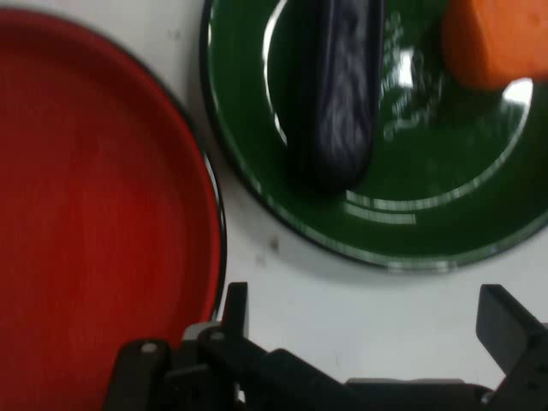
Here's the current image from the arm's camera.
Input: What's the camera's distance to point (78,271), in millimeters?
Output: Somewhere near 276 mm.
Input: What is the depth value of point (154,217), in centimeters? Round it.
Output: Looks like 28 cm.
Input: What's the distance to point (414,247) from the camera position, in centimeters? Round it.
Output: It's roughly 27 cm from the lens.
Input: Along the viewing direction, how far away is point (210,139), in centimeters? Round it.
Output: It's roughly 28 cm from the lens.
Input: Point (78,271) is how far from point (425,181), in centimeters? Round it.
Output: It's about 19 cm.
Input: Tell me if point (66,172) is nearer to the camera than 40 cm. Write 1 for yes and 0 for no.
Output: 1
